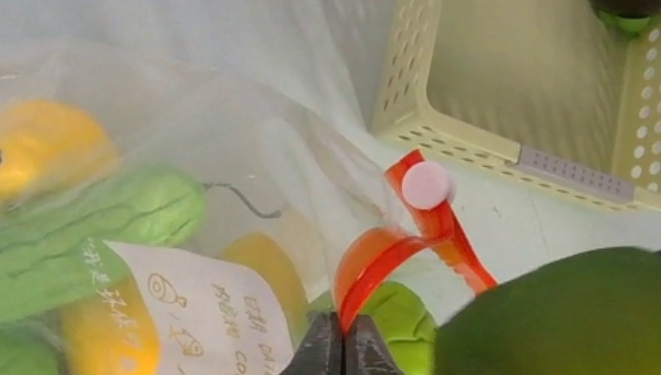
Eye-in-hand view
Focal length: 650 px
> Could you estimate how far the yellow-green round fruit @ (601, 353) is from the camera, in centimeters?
13.0
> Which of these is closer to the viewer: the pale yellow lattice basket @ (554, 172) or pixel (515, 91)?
pale yellow lattice basket @ (554, 172)
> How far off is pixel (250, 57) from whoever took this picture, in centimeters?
38.7
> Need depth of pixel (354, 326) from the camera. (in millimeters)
132
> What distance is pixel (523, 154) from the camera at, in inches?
13.5
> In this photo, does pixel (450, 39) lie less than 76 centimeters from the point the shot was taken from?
Yep.
